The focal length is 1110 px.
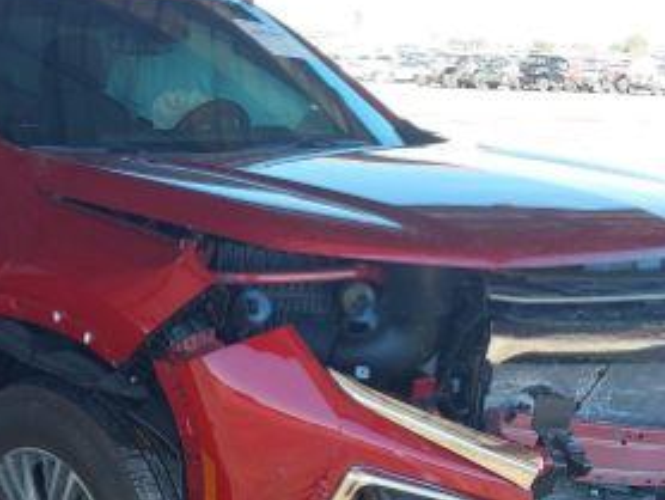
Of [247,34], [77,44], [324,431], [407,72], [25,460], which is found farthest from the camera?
[407,72]

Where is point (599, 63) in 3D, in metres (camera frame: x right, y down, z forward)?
(10.73, -7.61, 47.70)

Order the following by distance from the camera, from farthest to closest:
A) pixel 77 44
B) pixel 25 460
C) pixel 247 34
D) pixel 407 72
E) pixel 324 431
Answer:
pixel 407 72 → pixel 247 34 → pixel 77 44 → pixel 25 460 → pixel 324 431

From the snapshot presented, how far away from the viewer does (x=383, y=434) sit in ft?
7.28

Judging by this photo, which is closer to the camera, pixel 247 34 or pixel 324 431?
pixel 324 431

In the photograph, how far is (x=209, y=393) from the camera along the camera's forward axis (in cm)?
224

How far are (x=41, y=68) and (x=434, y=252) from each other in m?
1.51

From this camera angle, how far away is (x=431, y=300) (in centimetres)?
254

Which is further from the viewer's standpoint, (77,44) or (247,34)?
(247,34)

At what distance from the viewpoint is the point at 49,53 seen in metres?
3.28

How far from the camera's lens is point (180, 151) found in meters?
3.15

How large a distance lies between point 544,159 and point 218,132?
101 centimetres

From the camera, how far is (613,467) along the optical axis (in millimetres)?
2629

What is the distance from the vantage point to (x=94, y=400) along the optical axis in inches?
96.6

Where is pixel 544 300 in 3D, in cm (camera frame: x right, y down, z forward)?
(44, 11, 245)

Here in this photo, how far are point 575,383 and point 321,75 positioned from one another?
77.7 inches

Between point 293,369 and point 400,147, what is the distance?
160 cm

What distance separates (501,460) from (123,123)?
160cm

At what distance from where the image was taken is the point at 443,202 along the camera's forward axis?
8.50ft

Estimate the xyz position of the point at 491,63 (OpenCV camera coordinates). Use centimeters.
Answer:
(653, -780, 4823)

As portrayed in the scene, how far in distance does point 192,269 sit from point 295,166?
755 millimetres

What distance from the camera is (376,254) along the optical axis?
2247 millimetres

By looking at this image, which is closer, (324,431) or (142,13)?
(324,431)
